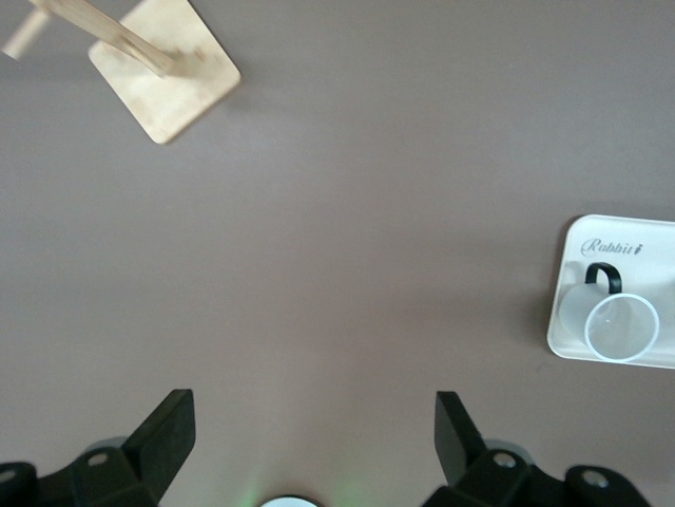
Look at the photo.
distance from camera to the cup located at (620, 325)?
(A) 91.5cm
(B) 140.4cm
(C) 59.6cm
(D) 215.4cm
C
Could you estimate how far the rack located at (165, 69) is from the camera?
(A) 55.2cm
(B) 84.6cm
A
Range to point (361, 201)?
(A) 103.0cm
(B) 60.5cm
B
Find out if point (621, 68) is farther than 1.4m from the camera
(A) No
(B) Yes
A
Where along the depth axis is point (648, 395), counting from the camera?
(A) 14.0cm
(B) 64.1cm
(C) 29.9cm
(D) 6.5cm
B
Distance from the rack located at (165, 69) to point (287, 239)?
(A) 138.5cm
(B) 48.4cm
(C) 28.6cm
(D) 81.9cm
C
